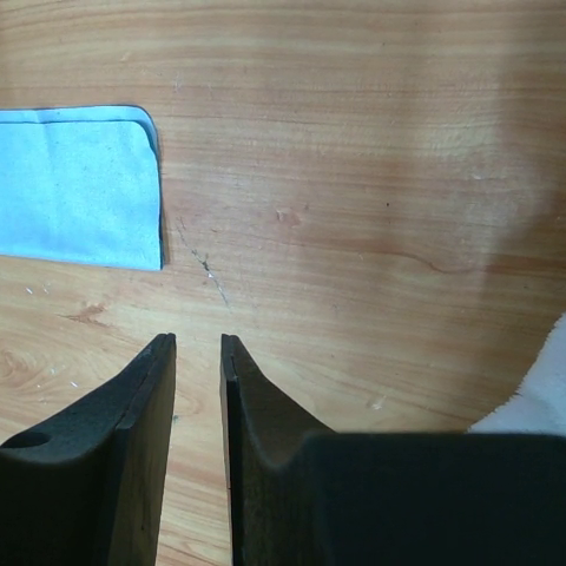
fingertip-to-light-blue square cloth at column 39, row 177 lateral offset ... Left by 7.6 cm
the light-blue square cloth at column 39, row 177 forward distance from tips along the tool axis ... 10.4 cm
